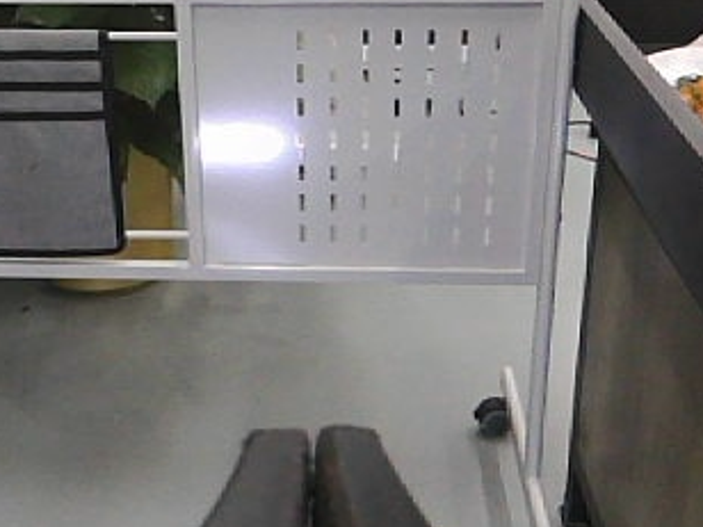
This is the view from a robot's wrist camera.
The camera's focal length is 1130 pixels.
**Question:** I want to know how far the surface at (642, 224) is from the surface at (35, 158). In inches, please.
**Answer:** 28.7

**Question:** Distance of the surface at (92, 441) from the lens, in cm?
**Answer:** 182.0

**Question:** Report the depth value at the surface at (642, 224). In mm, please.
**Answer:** 1215

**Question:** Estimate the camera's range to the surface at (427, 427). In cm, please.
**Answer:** 186.2

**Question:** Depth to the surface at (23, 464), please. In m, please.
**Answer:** 1.764

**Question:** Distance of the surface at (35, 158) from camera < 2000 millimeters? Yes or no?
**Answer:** Yes.

